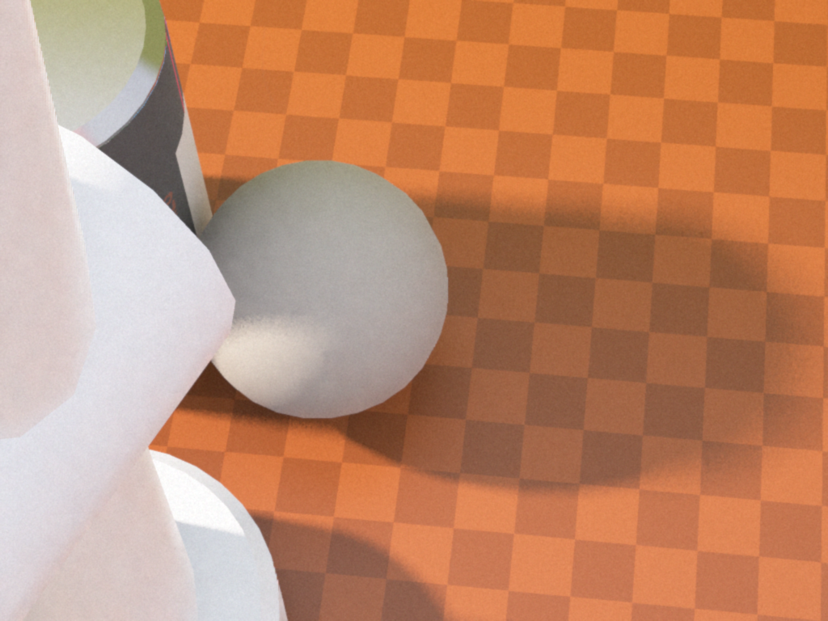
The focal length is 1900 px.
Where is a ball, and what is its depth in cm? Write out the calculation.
Pixel: (326, 288)
Endpoints: (315, 160), (337, 415)
Size in pixels = sqrt((337 - 315)**2 + (415 - 160)**2) = 256 px
True size ~ 6.5 cm
Distance = focal length * true size / size in pixels = 1900 * 6.5 / 256 = 48.2 cm
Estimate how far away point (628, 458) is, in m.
0.50
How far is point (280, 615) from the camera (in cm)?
45.4
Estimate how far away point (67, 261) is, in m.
0.29
